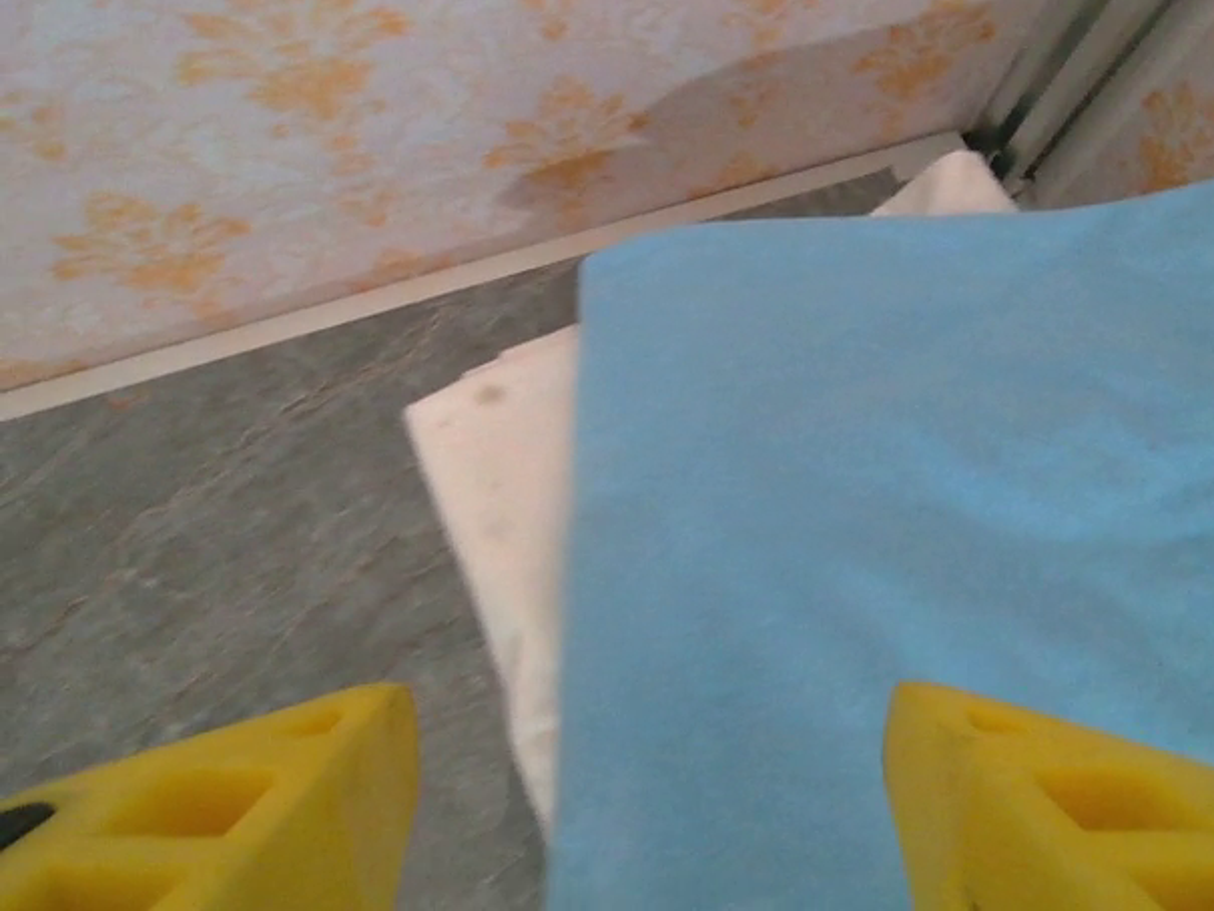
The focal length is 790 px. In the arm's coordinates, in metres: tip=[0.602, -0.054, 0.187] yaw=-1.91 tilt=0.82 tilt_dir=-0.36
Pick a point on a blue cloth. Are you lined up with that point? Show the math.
Blue cloth: at (948, 450)
Where the gripper would land if lowered vertically: (642, 719)
Offset right in the picture ≈ 0.075 m
Offset up in the picture ≈ 0.061 m
Picture right, in the arm's axes = (cos(yaw), sin(yaw)) = (cos(-1.91), sin(-1.91)) = (-0.333, -0.943)
Picture up, in the arm's axes = (-sin(yaw), cos(yaw)) = (0.943, -0.333)
Move = offset right × picture right + offset up × picture up = 0.075 × (-0.333, -0.943) + 0.061 × (0.943, -0.333) = (0.033, -0.091) m
Target = tip + move = (0.602, -0.054) + (0.033, -0.091) = (0.635, -0.145) m
Length of the move = √(0.033² + (-0.091)²) = 0.097 m
Lined up (within 0.02 m)? 0.097 ≥ 0.02, so no
